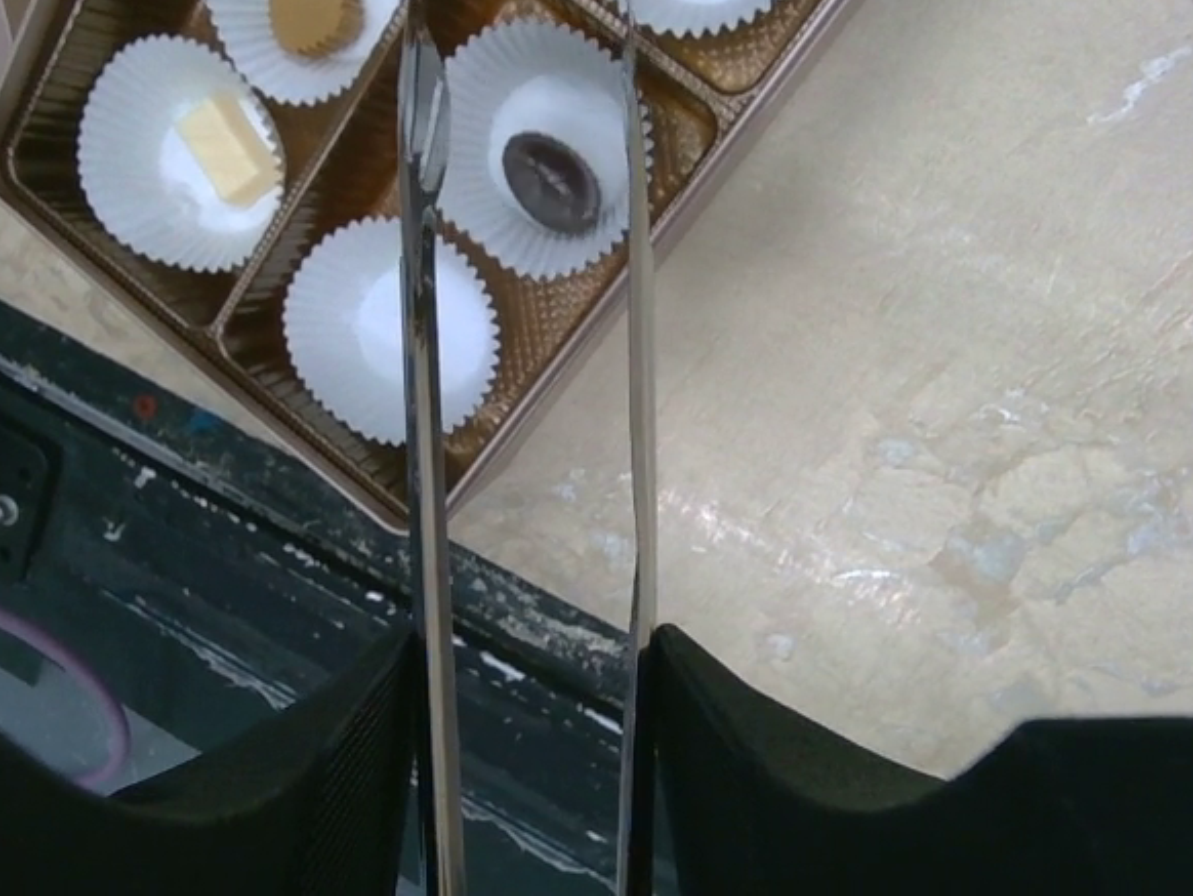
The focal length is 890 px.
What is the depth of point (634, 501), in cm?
31.4
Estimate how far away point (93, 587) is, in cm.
38.5
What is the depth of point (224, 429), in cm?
36.4
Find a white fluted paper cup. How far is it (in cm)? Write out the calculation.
Location: (162, 214)
Endpoints: (133, 250), (227, 63)
Size in the image = sqrt((227 - 133)^2 + (250 - 63)^2) = 209 px
True size ≈ 7.2 cm
Distance from the camera = focal length * true size / size in the image = 890 * 7.2 / 209 = 30.7 cm
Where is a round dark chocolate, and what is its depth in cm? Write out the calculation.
Location: (550, 179)
Endpoints: (508, 140), (594, 226)
Size in the image = sqrt((594 - 508)^2 + (226 - 140)^2) = 122 px
True size ≈ 4.0 cm
Distance from the camera = focal length * true size / size in the image = 890 * 4.0 / 122 = 29.2 cm
